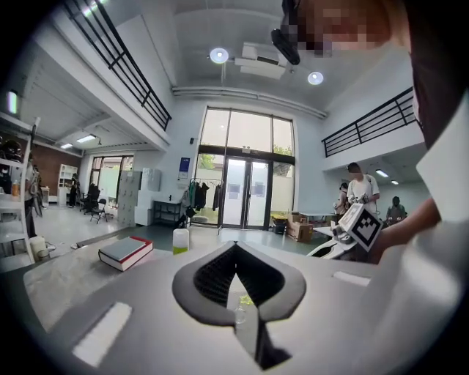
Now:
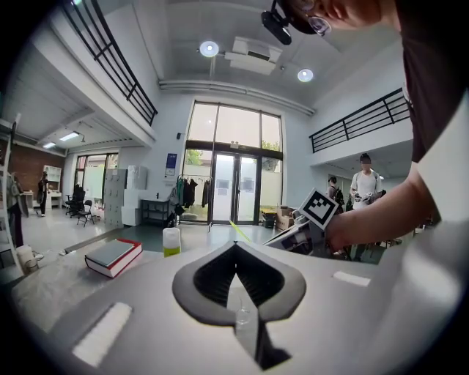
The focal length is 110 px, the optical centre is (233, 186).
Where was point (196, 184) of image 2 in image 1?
[207, 187]
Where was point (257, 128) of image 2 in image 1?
[269, 133]
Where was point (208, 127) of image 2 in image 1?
[220, 132]
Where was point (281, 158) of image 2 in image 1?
[293, 163]
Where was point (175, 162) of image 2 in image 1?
[188, 165]
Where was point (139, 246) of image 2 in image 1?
[150, 244]
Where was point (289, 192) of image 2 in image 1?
[301, 197]
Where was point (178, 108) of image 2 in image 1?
[191, 113]
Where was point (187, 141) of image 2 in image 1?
[200, 146]
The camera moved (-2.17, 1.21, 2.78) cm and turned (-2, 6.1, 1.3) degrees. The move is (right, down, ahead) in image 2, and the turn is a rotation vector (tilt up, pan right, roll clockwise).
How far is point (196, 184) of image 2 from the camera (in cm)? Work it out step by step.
Match in image 1: (207, 187)
Lens distortion: small
Without the rotation = (207, 187) rotated by (2, -6.1, -1.3) degrees = (194, 184)
Disparity in x = 194 - 196 = -2 px, too small to triangulate
Estimated depth ≈ 308.0 cm
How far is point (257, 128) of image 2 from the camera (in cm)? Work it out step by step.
Match in image 1: (269, 133)
Lens distortion: too large to triangulate
Estimated depth ≈ 389.2 cm
